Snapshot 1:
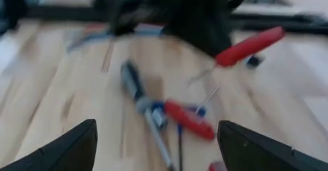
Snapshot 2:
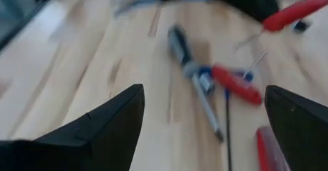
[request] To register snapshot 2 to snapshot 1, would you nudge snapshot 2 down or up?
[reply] down
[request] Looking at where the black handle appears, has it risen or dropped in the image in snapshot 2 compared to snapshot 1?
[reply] risen
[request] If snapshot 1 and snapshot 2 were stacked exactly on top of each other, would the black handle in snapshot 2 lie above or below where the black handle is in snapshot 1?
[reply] above
